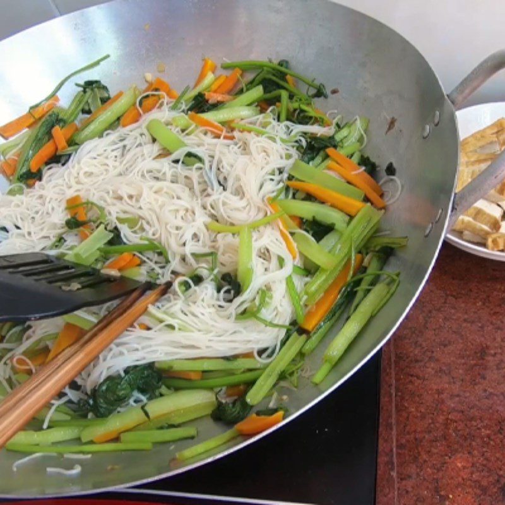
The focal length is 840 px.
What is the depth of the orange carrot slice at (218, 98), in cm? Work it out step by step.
Opposite edges: (205, 97), (232, 97)
Real span ≈ 2.1 cm
Apparent span = 232 - 205 = 27 px
Distance from the camera = focal length · real span / apparent span = 840 · 2.1 / 27 = 65.3 cm
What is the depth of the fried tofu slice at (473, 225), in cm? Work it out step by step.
Opposite edges: (456, 222), (492, 233)
Real span ≈ 2.4 cm
Apparent span = √((492 - 456)² + (233 - 222)²) = 38 px
Distance from the camera = focal length · real span / apparent span = 840 · 2.4 / 38 = 53.1 cm
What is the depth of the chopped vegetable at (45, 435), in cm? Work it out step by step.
Opposite edges: (7, 441), (80, 433)
Real span ≈ 4.0 cm
Apparent span = √((80 - 7)² + (441 - 433)²) = 73 px
Distance from the camera = focal length · real span / apparent span = 840 · 4.0 / 73 = 46.0 cm
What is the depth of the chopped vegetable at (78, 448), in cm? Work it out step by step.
Opposite edges: (5, 448), (152, 447)
Real span ≈ 8.0 cm
Apparent span = √((152 - 5)² + (448 - 447)²) = 147 px
Distance from the camera = focal length · real span / apparent span = 840 · 8.0 / 147 = 45.7 cm
